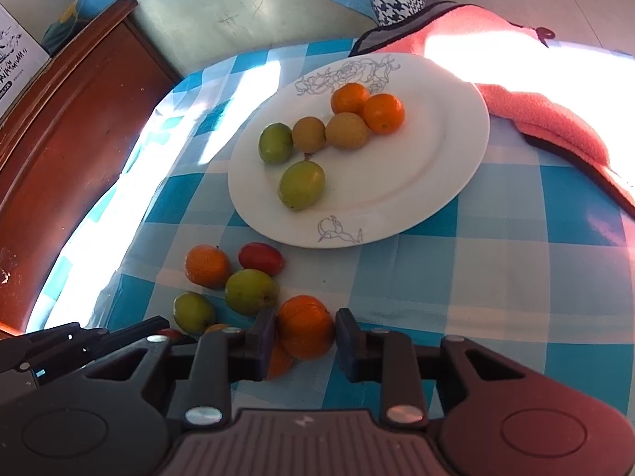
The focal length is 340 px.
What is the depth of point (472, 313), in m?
0.160
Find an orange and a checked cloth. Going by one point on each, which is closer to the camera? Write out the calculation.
Orange: at (306, 325), depth ≈ 13.2 cm
Checked cloth: at (514, 248), depth ≈ 16.5 cm
Depths: 13.2 < 16.5
Answer: orange
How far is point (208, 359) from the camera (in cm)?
7.7
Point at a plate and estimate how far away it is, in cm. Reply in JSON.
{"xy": [437, 165], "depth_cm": 20.0}
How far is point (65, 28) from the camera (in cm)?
42.1
